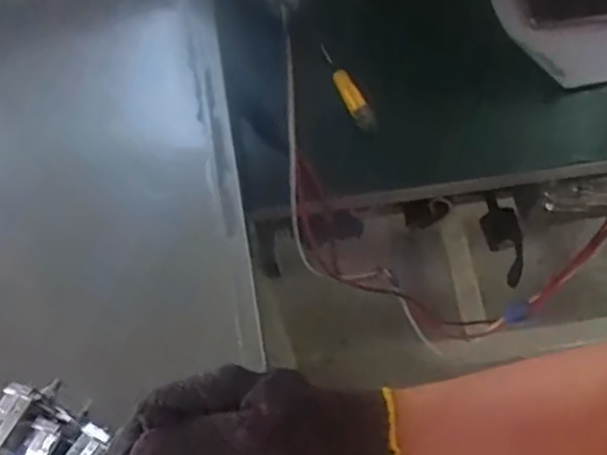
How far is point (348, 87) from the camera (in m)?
0.554
